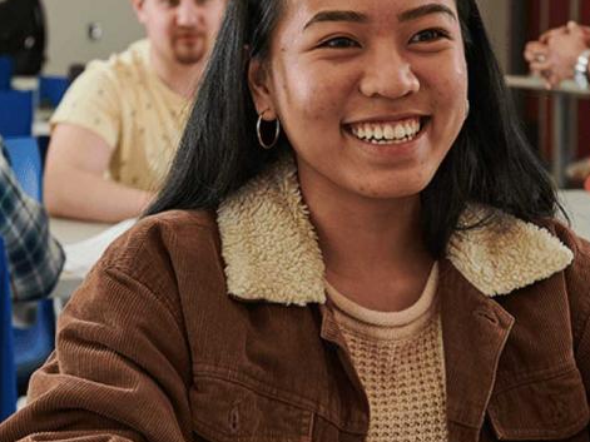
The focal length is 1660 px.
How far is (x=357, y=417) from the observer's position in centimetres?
154

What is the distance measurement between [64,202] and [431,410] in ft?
7.68

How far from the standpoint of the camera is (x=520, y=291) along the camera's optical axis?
1653 mm

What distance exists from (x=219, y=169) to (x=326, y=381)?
27 centimetres

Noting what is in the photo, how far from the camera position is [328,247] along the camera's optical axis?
5.51ft

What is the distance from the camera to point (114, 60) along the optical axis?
4.15 meters

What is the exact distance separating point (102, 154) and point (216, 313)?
246 centimetres

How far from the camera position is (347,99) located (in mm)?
1623

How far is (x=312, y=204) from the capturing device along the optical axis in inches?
66.5

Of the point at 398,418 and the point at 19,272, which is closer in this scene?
the point at 398,418

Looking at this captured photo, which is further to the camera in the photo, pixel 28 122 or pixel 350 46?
pixel 28 122

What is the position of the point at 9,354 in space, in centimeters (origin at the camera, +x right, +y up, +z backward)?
(-41, -19, -241)

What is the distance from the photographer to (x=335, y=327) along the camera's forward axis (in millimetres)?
1565

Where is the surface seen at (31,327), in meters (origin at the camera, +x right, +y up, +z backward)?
(-0.61, -0.25, -3.87)

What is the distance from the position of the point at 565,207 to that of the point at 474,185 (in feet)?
0.38

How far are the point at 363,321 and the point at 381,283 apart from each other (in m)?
0.07

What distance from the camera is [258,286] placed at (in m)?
1.57

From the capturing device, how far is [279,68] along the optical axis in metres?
1.68

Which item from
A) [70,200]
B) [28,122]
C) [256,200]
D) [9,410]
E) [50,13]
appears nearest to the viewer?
[256,200]

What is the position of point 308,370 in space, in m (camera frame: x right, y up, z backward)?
(0.01, -0.14, -1.55)

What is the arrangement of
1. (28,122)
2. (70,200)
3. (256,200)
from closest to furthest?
1. (256,200)
2. (70,200)
3. (28,122)

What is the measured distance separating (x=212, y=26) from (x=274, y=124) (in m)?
2.50
